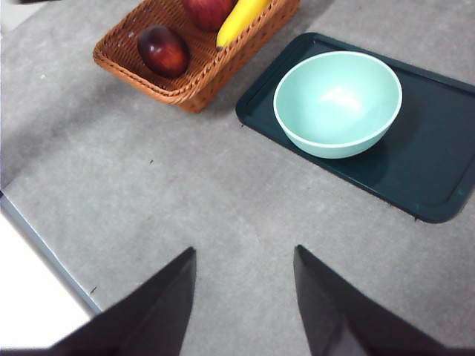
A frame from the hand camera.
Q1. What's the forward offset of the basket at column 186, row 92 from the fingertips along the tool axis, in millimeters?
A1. 276

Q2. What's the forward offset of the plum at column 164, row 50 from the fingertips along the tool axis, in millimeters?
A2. 354

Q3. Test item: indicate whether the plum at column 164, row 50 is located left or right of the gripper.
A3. left

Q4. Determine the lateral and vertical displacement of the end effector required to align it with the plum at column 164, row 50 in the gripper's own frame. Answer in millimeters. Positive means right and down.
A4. (-101, -68)

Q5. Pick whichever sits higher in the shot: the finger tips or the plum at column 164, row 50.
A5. the plum at column 164, row 50

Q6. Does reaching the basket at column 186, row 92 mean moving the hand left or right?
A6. left

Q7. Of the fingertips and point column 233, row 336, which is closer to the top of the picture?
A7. the fingertips

